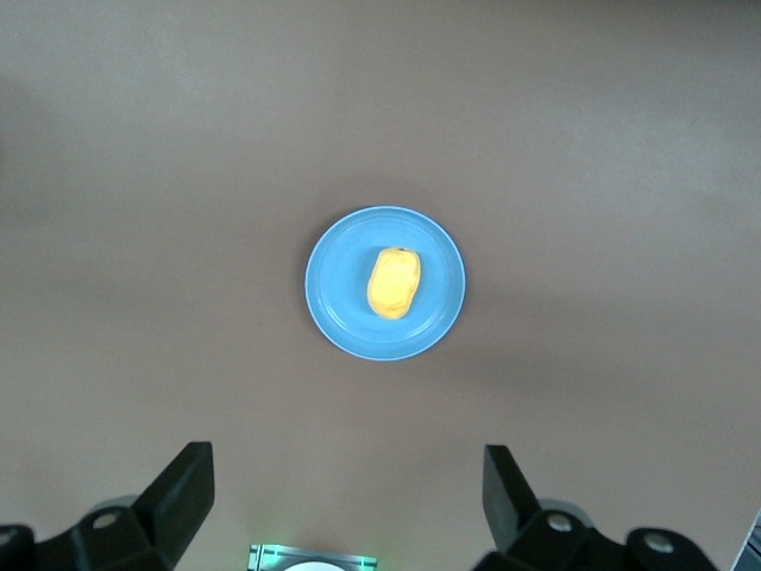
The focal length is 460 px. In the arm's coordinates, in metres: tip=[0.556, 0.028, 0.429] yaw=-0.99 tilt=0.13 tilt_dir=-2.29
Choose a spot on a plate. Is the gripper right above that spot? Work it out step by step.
Plate: at (339, 292)
Where the gripper would land: (359, 255)
Error right in the image: about -0.026 m
Error up in the image: about -0.045 m
Image right, in the arm's axes = (cos(yaw), sin(yaw)) = (cos(-0.99), sin(-0.99)) = (0.549, -0.836)
Image up, in the arm's axes = (-sin(yaw), cos(yaw)) = (0.836, 0.549)
Move = error right * image right + error up * image up = -0.026 * (0.549, -0.836) + (-0.045) * (0.836, 0.549) = (-0.052, -0.003) m
New position = tip + move = (0.556, 0.028) + (-0.052, -0.003) = (0.504, 0.025) m
Distance to move = sqrt((-0.052)^2 + (-0.003)^2) = 0.052 m
Lined up (within 0.02 m)? 0.052 >= 0.02, so no
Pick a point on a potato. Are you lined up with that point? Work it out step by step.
Potato: at (392, 283)
Where the gripper would land: (359, 255)
Error right in the image: about 0.039 m
Error up in the image: about -0.027 m
Image right, in the arm's axes = (cos(yaw), sin(yaw)) = (cos(-0.99), sin(-0.99)) = (0.549, -0.836)
Image up, in the arm's axes = (-sin(yaw), cos(yaw)) = (0.836, 0.549)
Move = error right * image right + error up * image up = 0.039 * (0.549, -0.836) + (-0.027) * (0.836, 0.549) = (-0.001, -0.047) m
New position = tip + move = (0.556, 0.028) + (-0.001, -0.047) = (0.555, -0.019) m
Distance to move = sqrt((-0.001)^2 + (-0.047)^2) = 0.047 m
Lined up (within 0.02 m)? 0.047 >= 0.02, so no
